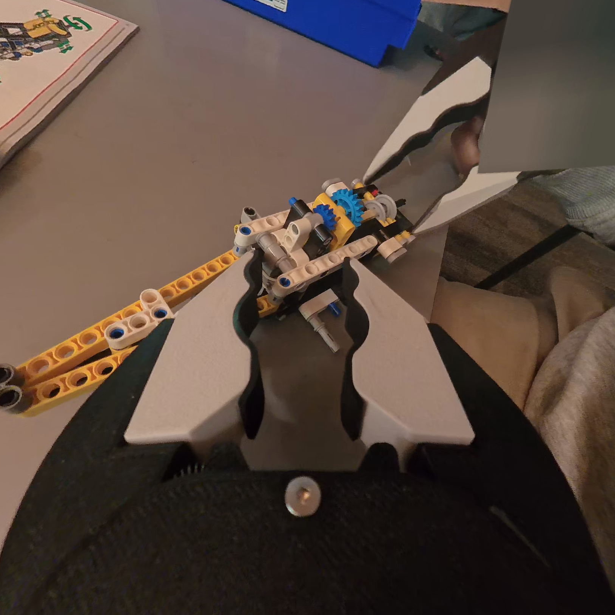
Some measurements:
The photo places the point at (430, 449) at a depth of 6 cm.
The photo places the point at (612, 578) at a depth of 14 cm.
The photo places the point at (281, 366) at a depth of 17 cm.
